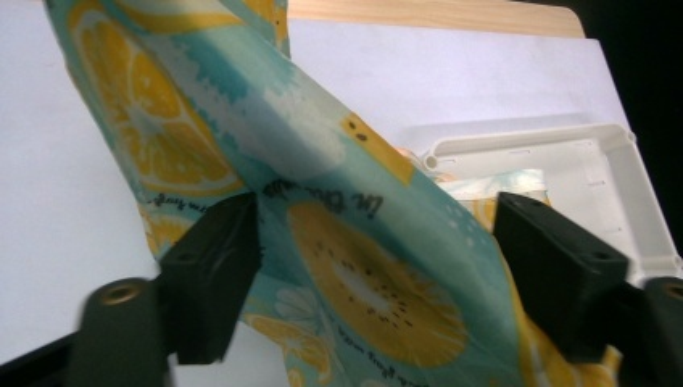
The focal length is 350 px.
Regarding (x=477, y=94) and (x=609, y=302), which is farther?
(x=477, y=94)

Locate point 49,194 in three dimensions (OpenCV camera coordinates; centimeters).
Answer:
(-21.8, 0.0, 25.8)

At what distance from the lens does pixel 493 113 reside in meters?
0.424

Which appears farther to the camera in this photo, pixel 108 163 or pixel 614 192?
pixel 614 192

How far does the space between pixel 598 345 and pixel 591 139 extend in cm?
49.6

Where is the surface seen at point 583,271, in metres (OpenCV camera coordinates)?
(0.048, 0.015, 0.068)

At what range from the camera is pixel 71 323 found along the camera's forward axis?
24.5 cm

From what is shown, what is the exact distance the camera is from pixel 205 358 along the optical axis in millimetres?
70

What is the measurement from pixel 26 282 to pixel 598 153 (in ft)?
2.035

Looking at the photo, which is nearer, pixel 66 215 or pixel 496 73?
pixel 66 215

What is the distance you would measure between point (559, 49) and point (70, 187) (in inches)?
23.61

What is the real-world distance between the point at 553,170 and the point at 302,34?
341mm

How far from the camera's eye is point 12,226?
0.809 ft

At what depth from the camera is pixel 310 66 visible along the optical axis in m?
0.356

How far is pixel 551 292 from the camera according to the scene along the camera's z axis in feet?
0.252

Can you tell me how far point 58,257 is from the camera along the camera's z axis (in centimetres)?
25.1

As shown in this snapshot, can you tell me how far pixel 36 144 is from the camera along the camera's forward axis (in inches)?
10.36
